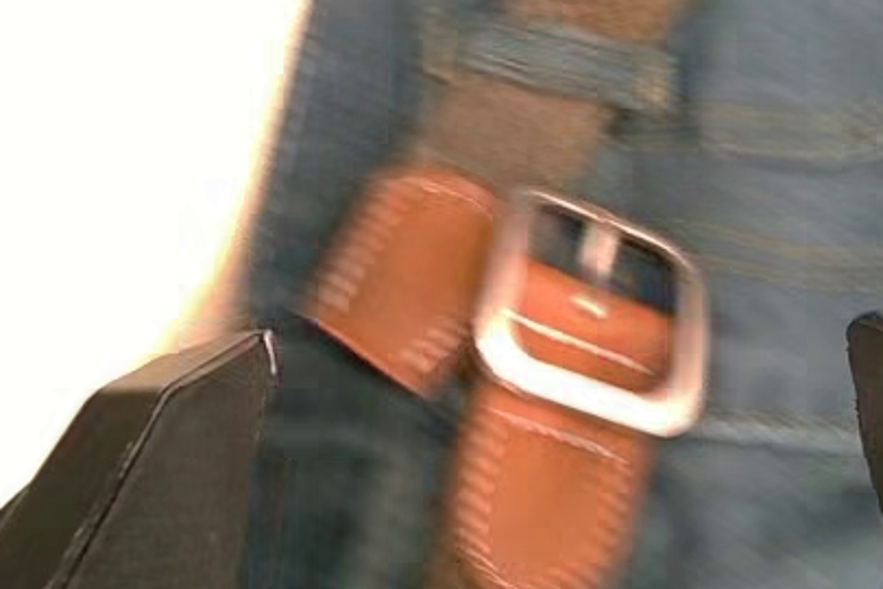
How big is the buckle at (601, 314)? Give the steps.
Actual size ~ 4.4 cm
Edge pixels: (484, 276), (708, 349)
Size in pixels = sqrt((708 - 484)**2 + (349 - 276)**2) = 236 px
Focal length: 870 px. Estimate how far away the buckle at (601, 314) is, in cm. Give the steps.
Depth = focal length * actual size / size in pixels = 870 * 4.4 / 236 = 16.2 cm
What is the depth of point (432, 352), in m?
0.15
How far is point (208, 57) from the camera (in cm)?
19.1
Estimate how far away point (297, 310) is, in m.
0.16
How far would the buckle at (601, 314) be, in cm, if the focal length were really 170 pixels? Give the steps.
Depth = focal length * actual size / size in pixels = 170 * 4.4 / 236 = 3.2 cm
